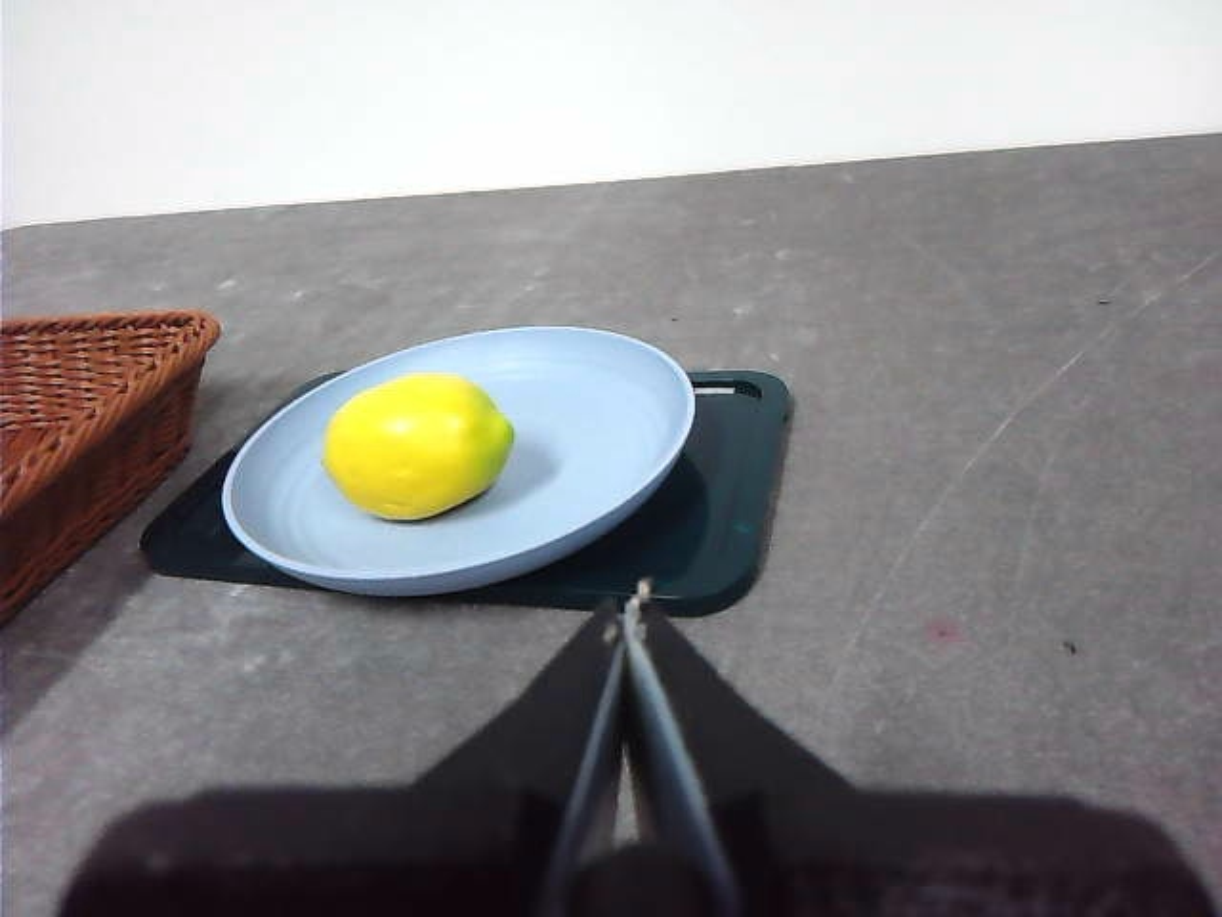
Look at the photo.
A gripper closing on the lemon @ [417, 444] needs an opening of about 7.0 centimetres.
